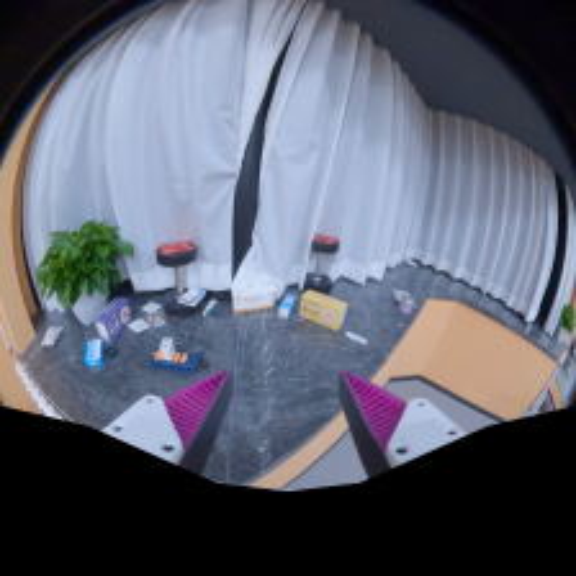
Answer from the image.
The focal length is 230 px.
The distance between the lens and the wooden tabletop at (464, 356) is 1.328 meters.
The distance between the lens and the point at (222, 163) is 0.643 meters.
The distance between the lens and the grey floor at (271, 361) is 0.681 meters.
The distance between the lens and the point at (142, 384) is 0.500 meters.
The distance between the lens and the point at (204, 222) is 0.736 meters.
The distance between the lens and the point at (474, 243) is 1.393 meters.
